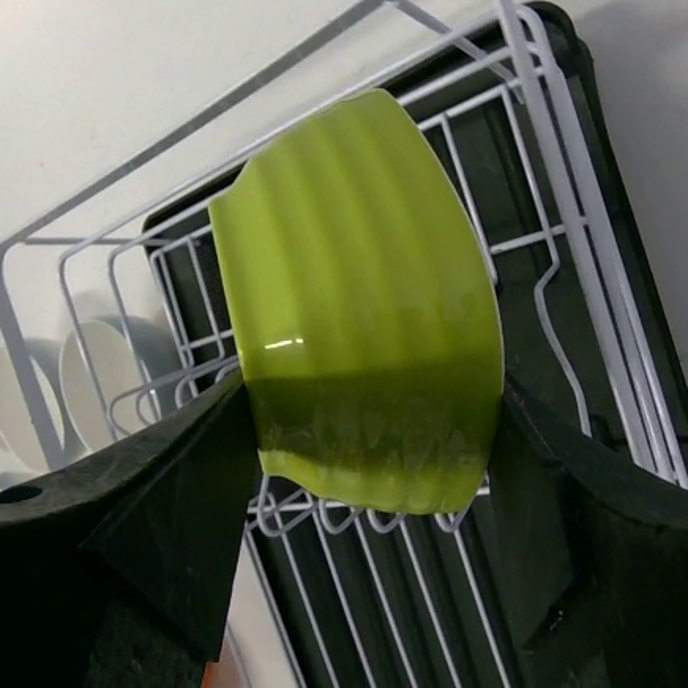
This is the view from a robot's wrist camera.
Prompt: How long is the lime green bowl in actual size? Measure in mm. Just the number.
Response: 94

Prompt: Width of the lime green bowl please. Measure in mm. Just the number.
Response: 53

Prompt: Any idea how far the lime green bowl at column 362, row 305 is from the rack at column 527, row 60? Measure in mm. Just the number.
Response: 80

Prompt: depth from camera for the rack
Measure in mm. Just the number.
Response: 155

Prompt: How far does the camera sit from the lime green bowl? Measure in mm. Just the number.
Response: 122

